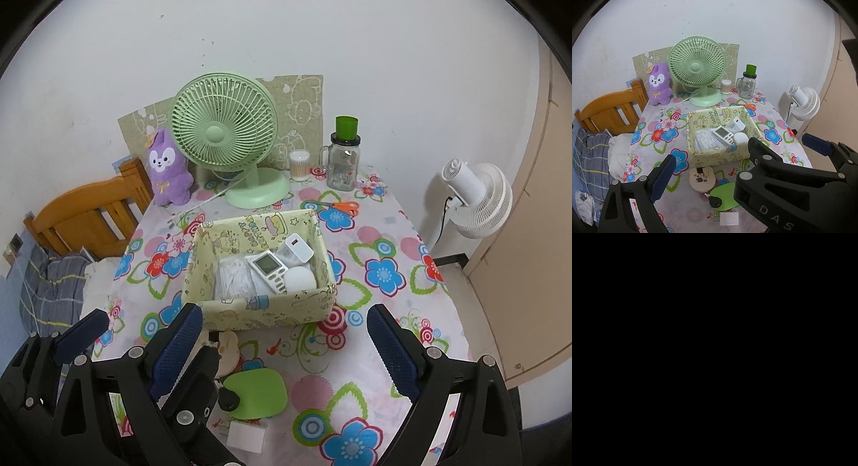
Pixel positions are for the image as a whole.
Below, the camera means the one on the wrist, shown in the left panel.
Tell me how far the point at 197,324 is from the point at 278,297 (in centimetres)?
15.3

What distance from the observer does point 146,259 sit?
441 mm

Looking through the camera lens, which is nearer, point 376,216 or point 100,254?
point 376,216

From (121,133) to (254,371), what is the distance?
71.8cm

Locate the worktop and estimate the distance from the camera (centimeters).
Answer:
[386, 387], 24.1 centimeters

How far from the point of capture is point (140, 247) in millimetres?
467

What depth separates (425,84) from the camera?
1.397ft

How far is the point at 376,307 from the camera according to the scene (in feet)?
0.342

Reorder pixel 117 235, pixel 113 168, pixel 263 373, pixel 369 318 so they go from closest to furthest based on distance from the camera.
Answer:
pixel 369 318
pixel 263 373
pixel 113 168
pixel 117 235

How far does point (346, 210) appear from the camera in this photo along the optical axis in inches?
19.38

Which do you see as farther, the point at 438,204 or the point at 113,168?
the point at 438,204

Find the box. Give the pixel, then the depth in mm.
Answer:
(229, 312), 258 mm

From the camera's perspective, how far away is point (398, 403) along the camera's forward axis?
22.1 cm

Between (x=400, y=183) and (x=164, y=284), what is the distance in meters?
0.794

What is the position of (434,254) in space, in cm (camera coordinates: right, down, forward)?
(89.3, 5.0, 109.6)

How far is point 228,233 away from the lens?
14.35 inches

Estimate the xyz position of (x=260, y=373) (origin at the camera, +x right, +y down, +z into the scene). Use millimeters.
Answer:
(-33, 178, 272)

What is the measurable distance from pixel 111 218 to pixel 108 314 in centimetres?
52.9

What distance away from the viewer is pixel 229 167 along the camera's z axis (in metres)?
0.435
